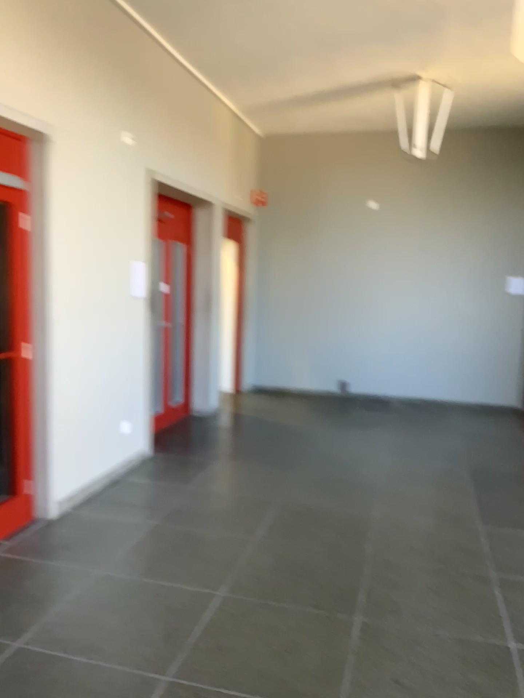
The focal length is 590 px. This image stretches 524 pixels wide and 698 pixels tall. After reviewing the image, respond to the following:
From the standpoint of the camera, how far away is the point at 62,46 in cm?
361

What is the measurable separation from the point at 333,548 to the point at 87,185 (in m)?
2.82

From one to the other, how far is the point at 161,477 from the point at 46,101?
110 inches

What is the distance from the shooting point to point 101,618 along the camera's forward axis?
2.70 m

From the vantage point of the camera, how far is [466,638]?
2678 mm

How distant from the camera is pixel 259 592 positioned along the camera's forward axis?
2.99 m

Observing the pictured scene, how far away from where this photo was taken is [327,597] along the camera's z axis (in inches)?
117

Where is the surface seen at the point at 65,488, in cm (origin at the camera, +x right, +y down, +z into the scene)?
(-130, 98, 392)

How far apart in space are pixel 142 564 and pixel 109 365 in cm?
168

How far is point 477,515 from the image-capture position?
408cm

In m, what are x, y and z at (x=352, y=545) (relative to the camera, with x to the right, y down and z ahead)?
(0.55, 1.23, 3.55)

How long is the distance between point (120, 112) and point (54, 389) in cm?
210

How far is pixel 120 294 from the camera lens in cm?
453

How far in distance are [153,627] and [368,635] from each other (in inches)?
38.5

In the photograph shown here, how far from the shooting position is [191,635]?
2.61 meters

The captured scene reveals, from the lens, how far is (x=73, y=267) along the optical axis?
3.86 m

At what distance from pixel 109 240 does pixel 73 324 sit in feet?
2.50

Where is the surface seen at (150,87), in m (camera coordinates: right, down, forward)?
(-0.90, -2.06, 4.76)
